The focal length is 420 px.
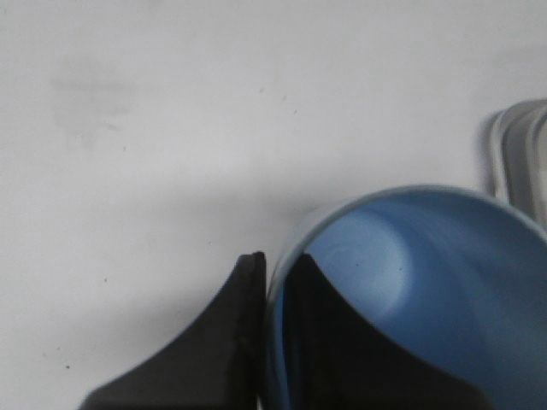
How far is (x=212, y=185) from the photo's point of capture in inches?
8.58

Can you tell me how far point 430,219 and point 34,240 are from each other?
18.4 centimetres

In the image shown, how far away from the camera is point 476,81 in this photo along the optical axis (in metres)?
0.24

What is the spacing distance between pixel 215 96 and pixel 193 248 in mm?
81

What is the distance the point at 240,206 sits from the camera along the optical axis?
21.9cm

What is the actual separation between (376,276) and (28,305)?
16.4 cm

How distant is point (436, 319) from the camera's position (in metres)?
0.17

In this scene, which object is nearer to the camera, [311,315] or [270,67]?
[311,315]

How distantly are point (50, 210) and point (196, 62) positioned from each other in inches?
4.11

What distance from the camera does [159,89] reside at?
220 millimetres

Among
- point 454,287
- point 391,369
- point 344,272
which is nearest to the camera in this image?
point 391,369

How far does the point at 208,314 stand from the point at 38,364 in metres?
0.16

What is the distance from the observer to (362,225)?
0.608 ft

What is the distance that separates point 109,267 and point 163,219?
35 mm

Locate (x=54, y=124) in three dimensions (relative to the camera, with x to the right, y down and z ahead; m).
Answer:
(-0.110, -0.031, 0.212)

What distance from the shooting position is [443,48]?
0.786 feet

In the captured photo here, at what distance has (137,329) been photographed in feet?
0.68

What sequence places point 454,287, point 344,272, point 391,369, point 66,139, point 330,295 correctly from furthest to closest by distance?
point 66,139 > point 344,272 > point 454,287 > point 330,295 > point 391,369

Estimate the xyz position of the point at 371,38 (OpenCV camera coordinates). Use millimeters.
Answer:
(54, -83, 236)

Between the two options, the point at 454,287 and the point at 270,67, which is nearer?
the point at 454,287

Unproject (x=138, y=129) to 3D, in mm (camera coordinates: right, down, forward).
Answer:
(-70, -29, 216)

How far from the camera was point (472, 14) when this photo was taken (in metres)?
0.24
